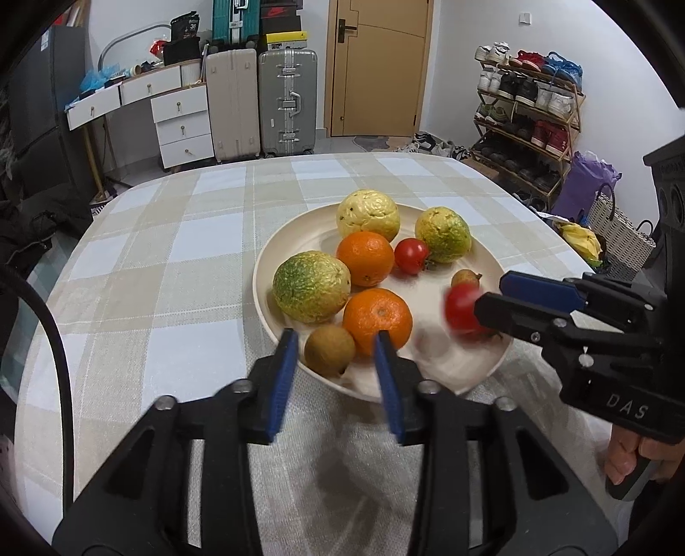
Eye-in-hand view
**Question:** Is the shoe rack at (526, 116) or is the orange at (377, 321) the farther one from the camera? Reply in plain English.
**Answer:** Seen from the camera, of the shoe rack at (526, 116) and the orange at (377, 321) the further one is the shoe rack.

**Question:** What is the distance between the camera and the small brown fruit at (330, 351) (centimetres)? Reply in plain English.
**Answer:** The small brown fruit at (330, 351) sits 12.6 centimetres from the camera.

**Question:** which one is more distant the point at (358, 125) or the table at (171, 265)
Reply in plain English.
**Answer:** In this photo, of the point at (358, 125) and the table at (171, 265), the more distant one is the point at (358, 125).

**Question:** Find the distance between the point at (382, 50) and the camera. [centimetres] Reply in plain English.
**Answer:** Looking through the camera, the point at (382, 50) is about 158.4 centimetres away.

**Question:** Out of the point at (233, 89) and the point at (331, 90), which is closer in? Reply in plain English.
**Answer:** In this photo, of the point at (233, 89) and the point at (331, 90), the one closer to the camera is the point at (233, 89).

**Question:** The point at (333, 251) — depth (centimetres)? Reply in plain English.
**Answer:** Seen from the camera, the point at (333, 251) lies at a depth of 22.8 centimetres.

